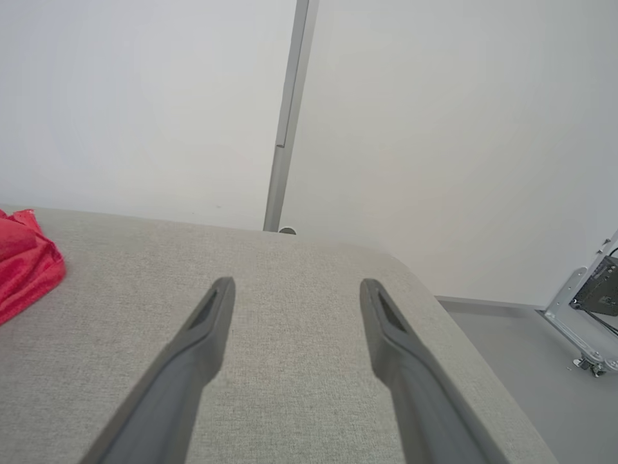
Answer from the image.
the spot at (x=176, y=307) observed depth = 28 cm
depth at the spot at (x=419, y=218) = 78 cm
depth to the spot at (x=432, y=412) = 6 cm
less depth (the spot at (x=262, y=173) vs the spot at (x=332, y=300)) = the spot at (x=332, y=300)
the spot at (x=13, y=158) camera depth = 53 cm
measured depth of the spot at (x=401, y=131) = 65 cm
